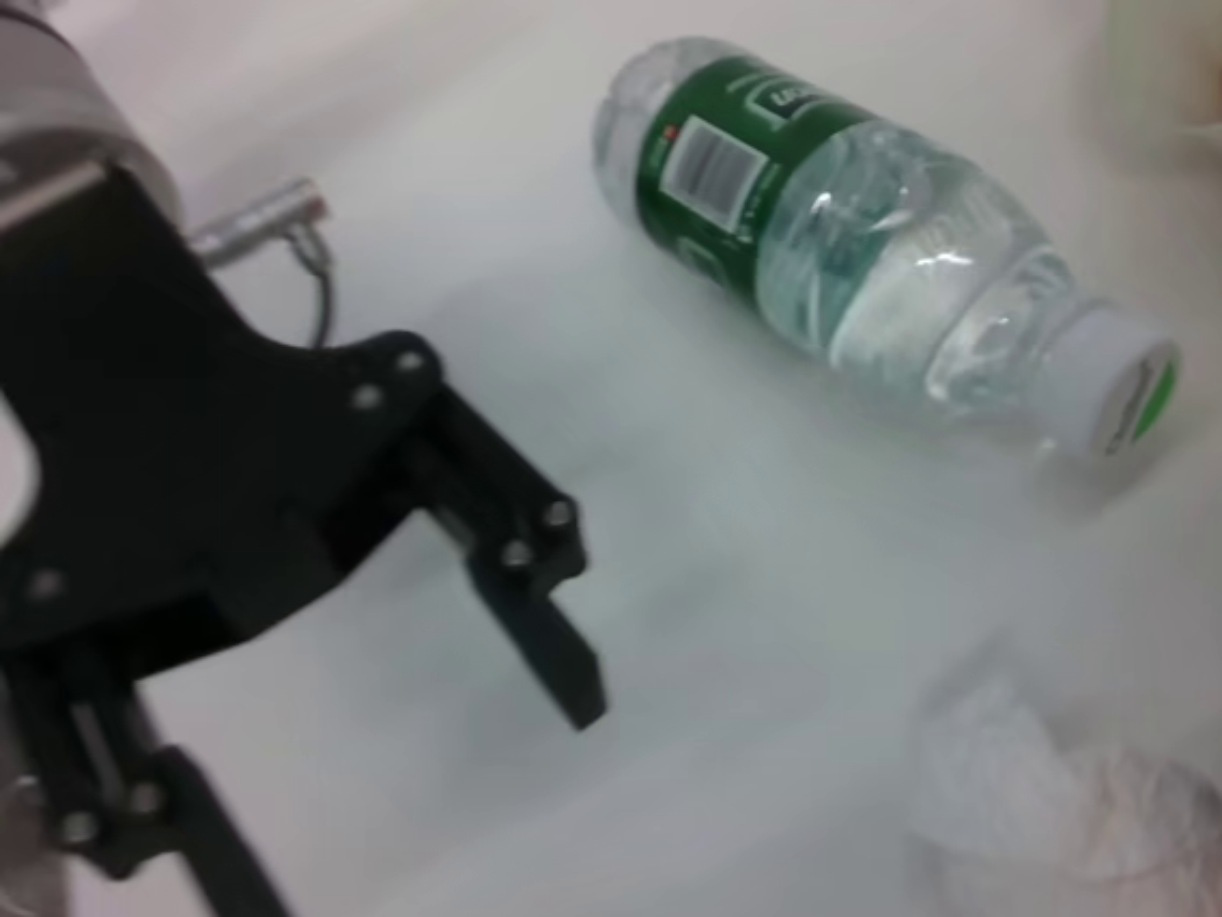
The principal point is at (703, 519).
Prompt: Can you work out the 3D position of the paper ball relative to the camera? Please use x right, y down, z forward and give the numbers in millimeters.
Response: (75, 71, 262)

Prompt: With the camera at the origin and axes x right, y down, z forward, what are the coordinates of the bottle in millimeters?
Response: (42, -65, 306)

